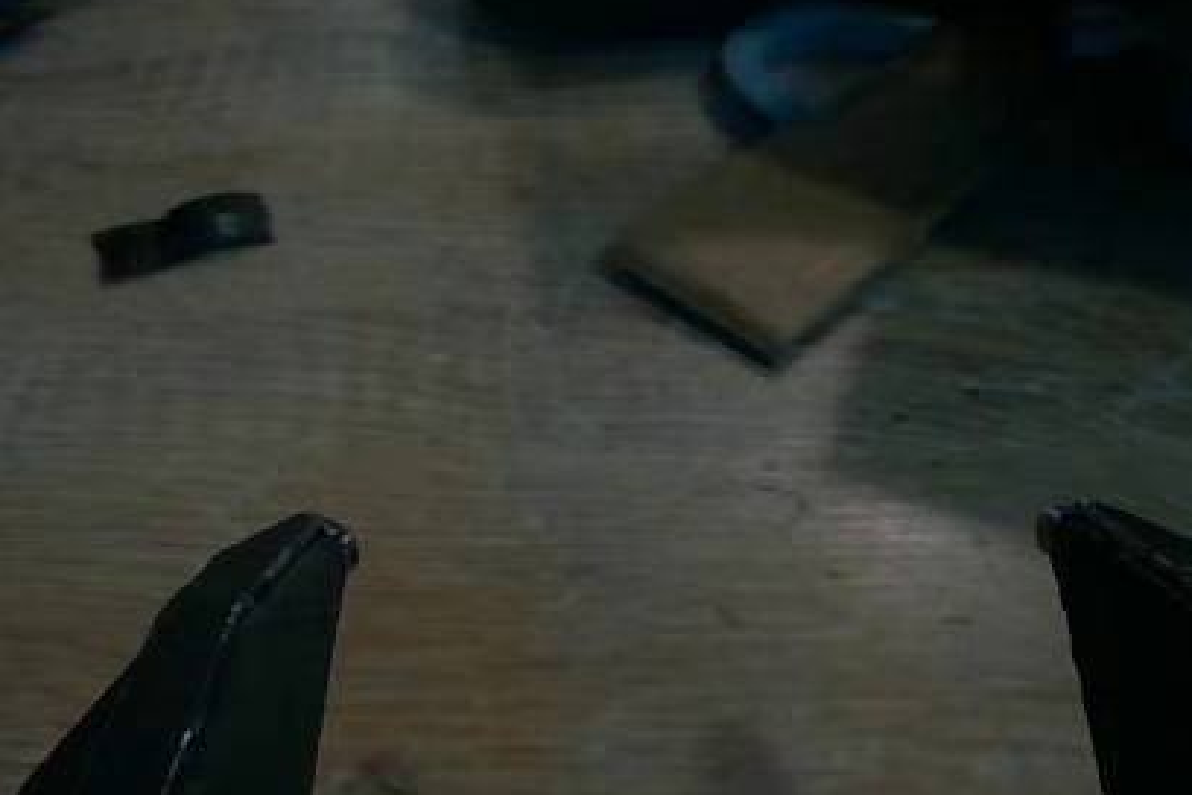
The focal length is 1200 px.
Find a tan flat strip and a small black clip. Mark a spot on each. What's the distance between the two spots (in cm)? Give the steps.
Tan flat strip: at (799, 241), depth ≈ 19.6 cm
Small black clip: at (182, 229), depth ≈ 20.0 cm
Difference in the image plane ≈ 10.2 cm
Depth difference = 20.0 − 19.6 = 0.4 cm
Total distance = √(difference in the image plane² + depth difference²) = √(10.2² + 0.4²) = 10.2 cm
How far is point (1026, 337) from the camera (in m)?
0.187
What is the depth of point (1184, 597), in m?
0.084
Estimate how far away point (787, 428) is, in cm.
17.1
